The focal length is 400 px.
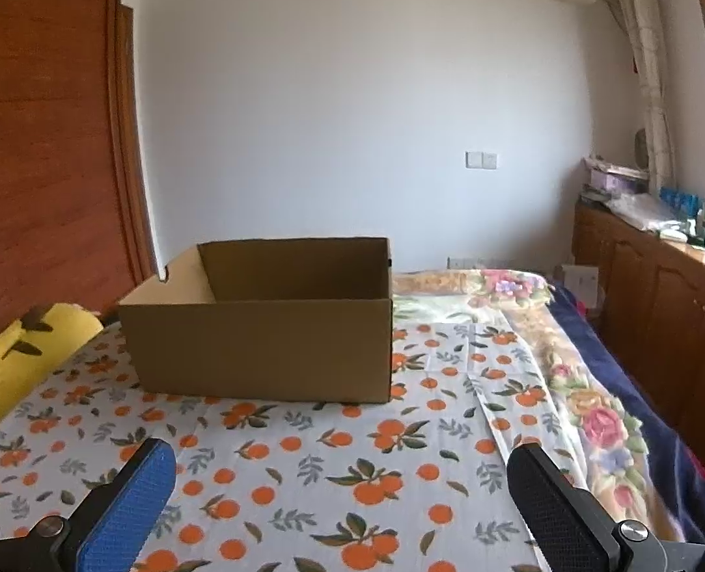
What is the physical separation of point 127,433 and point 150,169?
224.3cm

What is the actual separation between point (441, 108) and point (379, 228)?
75.2 centimetres

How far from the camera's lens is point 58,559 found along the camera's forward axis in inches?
1.87

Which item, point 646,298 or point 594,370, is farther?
point 646,298

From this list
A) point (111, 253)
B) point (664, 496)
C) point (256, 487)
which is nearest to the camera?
point (256, 487)

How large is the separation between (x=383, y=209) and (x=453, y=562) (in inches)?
80.04

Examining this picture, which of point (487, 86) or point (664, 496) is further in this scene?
point (487, 86)

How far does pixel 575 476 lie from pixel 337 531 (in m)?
0.220

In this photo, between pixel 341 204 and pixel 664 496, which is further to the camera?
pixel 341 204

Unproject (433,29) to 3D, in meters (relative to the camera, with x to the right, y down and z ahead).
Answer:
(0.431, -1.368, 1.779)

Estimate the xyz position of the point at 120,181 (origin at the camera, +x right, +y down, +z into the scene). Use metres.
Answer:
(-0.783, -0.376, 1.174)

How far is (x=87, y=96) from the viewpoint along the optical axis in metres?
0.952

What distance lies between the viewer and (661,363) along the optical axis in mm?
1223

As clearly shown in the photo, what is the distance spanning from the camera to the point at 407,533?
0.262 m

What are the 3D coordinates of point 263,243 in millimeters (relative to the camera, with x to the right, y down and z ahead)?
(-134, -66, 597)

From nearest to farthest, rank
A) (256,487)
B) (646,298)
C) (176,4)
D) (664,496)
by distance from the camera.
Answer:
(256,487), (664,496), (646,298), (176,4)

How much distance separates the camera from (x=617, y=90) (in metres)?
1.739

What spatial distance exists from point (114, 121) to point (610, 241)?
2.147 metres

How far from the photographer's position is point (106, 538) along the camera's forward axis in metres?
0.060

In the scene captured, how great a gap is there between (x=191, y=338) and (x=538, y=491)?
1.257 ft

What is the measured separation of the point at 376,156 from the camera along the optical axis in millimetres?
2066

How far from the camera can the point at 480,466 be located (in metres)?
0.324

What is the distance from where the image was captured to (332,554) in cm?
24.7
